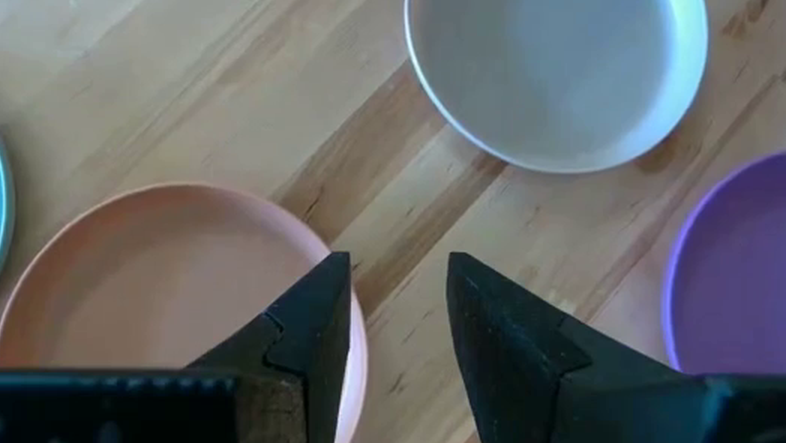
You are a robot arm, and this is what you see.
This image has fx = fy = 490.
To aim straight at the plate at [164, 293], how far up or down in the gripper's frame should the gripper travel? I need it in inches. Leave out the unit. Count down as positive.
3.5
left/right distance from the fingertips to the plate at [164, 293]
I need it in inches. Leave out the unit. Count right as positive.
-4.7
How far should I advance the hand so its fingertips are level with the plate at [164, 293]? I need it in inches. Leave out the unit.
5.3
